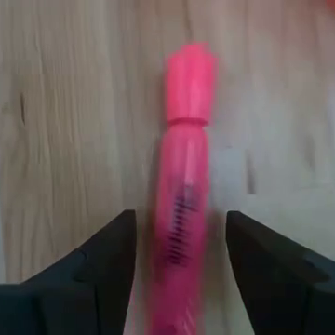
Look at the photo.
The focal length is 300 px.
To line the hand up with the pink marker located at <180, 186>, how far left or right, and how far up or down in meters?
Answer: 0.001 m left / 0.015 m up
